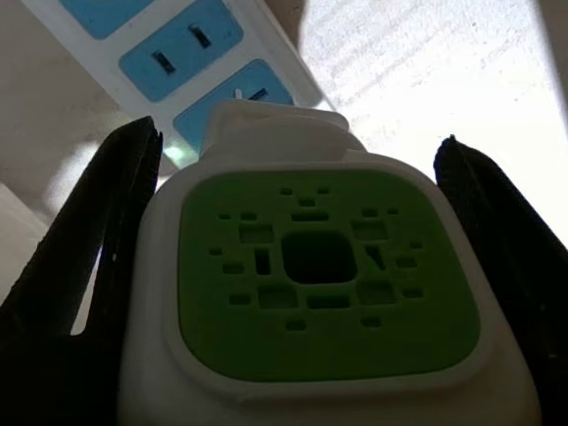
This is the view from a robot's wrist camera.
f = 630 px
How far from the surface at column 315, row 223 is the surface at column 330, row 53? A rough figure will do. -> approx. 153 millimeters
Between the surface at column 177, row 127 and the surface at column 258, row 245, what's the distance? A rough figure will do. -> approx. 116 millimeters
What's the distance from my viewpoint to the surface at column 405, row 10? A rough figure will do. -> approx. 230 millimeters
Which is the closer of the two, the surface at column 330, row 53 or the surface at column 258, row 245? -> the surface at column 258, row 245
Would the surface at column 318, row 2 be more than 300 millimeters from the camera in this shot? Write 1 for yes and 0 for no. -> 0
Need depth of the surface at column 177, row 127 from the camera. A rough figure will do. -> approx. 197 millimeters
What's the camera depth reading for the surface at column 315, row 223? A rough figure will do. -> approx. 92 millimeters
Judging from the image, how far is the surface at column 32, row 152 from the surface at column 405, row 10? A rough figure will do. -> approx. 146 millimeters
